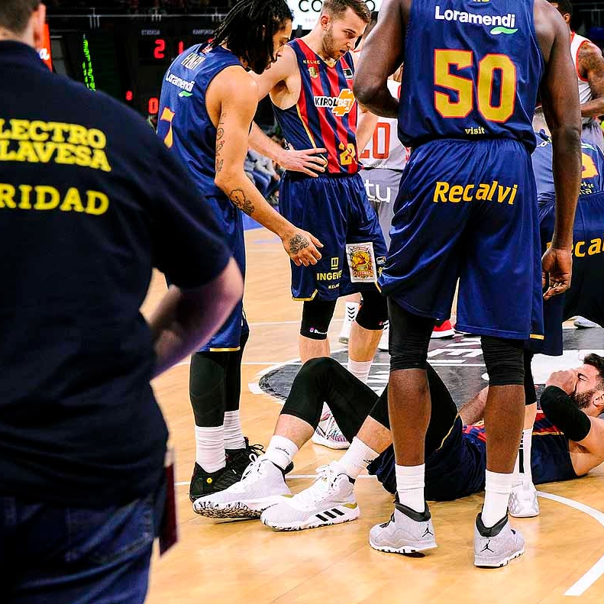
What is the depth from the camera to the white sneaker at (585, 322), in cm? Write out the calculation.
Edges: (573, 324), (598, 324)
Actual size across the view: about 18.1 cm
Apparent size = 598 - 573 = 25 px
Focal length: about 1130 px
Distance from the camera = focal length * actual size / apparent size = 1130 * 18.1 / 25 = 818.1 cm
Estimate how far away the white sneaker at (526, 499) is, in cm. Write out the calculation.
Edges: (523, 480), (523, 518)
Actual size across the view: about 13.7 cm
Apparent size = 518 - 480 = 38 px
Distance from the camera = focal length * actual size / apparent size = 1130 * 13.7 / 38 = 407.4 cm
